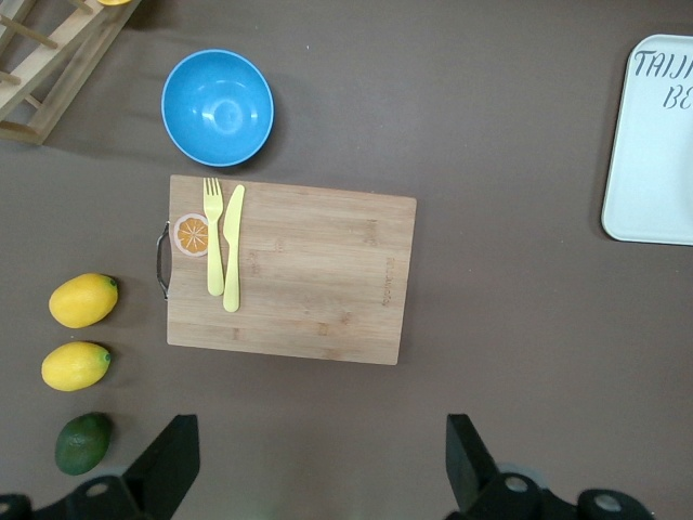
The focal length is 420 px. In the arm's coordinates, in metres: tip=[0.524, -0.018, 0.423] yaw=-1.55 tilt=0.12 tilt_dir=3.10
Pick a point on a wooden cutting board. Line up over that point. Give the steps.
Wooden cutting board: at (326, 254)
Going straight down, the gripper lands at: (344, 248)
Offset right in the picture ≈ -0.024 m
Offset up in the picture ≈ -0.007 m
Picture right, in the arm's axes = (cos(yaw), sin(yaw)) = (cos(-1.55), sin(-1.55)) = (0.021, -1.000)
Picture up, in the arm's axes = (-sin(yaw), cos(yaw)) = (1.000, 0.021)
Move = offset right * picture right + offset up * picture up = -0.024 * (0.021, -1.000) + (-0.007) * (1.000, 0.021) = (-0.008, 0.024) m
Target = tip + move = (0.524, -0.018) + (-0.008, 0.024) = (0.516, 0.006) m
Distance to move = sqrt((-0.008)^2 + 0.024^2) = 0.025 m
Lined up already (within 0.02 m)? 0.025 >= 0.02, so no
